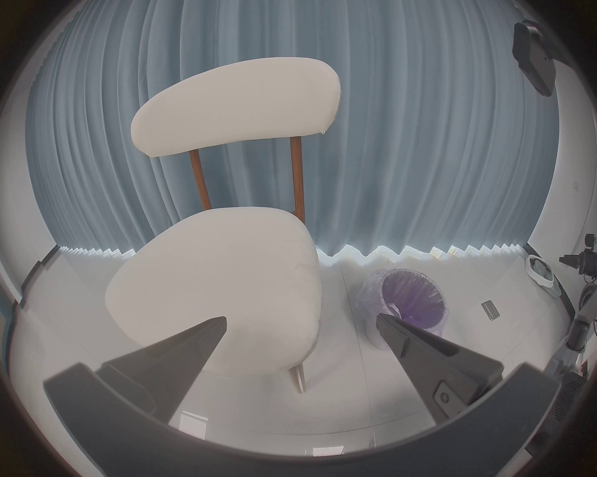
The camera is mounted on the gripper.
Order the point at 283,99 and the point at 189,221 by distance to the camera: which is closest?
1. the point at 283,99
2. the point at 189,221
1. the point at 283,99

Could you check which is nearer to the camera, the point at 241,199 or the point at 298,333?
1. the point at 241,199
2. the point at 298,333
2. the point at 298,333

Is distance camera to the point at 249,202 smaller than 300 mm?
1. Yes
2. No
2. No

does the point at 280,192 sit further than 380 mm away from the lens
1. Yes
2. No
1. Yes

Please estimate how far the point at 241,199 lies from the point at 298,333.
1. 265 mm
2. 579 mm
2. 579 mm

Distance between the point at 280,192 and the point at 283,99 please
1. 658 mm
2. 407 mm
2. 407 mm

